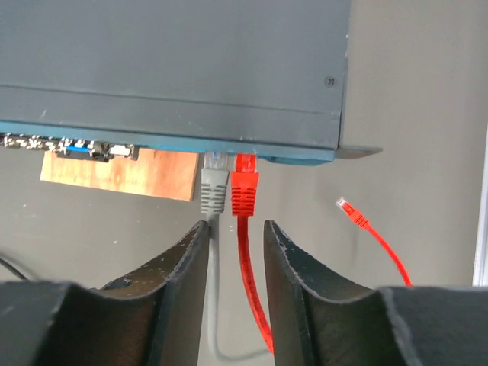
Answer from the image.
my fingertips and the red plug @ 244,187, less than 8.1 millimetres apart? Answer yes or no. no
